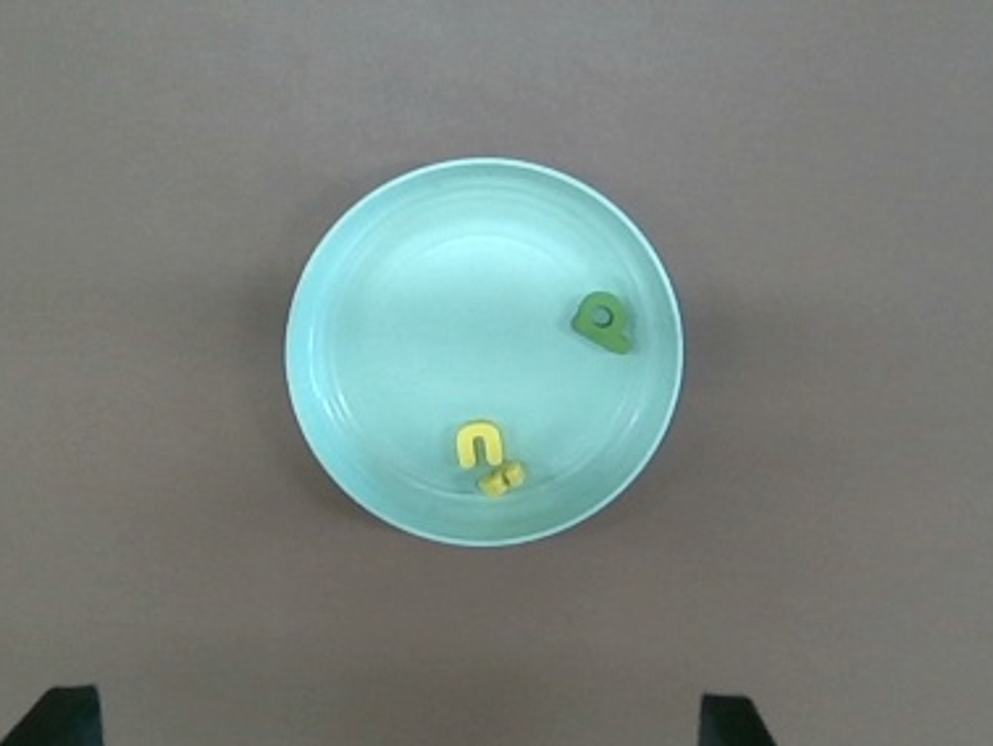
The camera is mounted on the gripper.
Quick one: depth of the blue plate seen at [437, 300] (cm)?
52.2 centimetres.

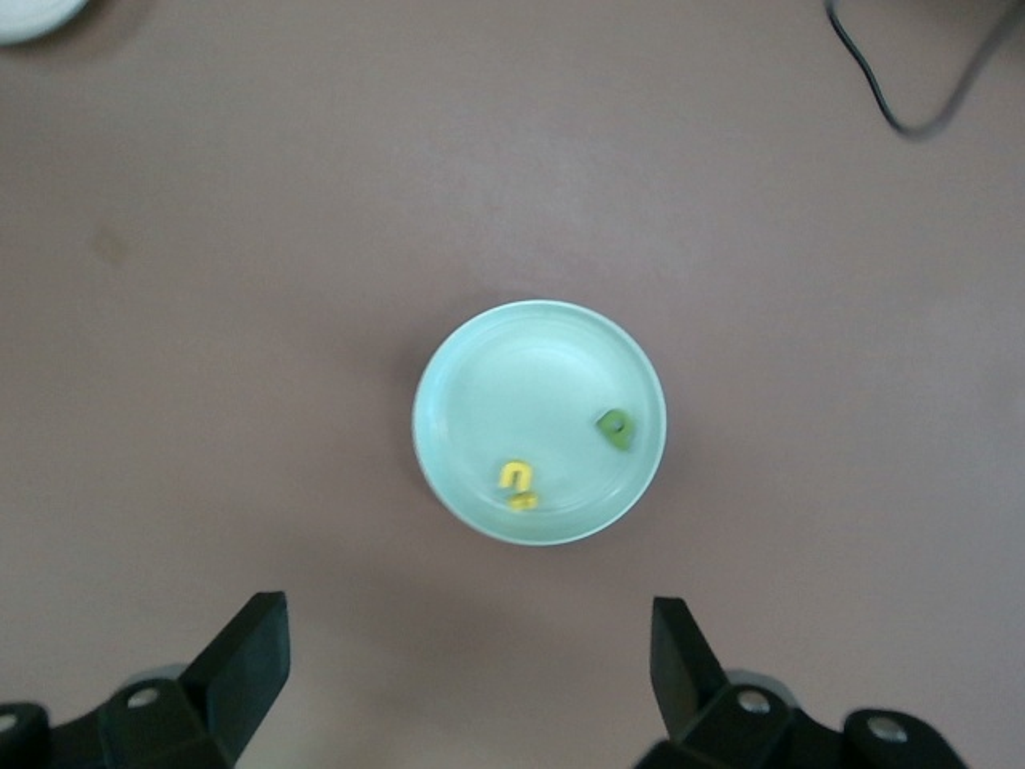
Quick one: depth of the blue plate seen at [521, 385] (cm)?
50.2 centimetres.

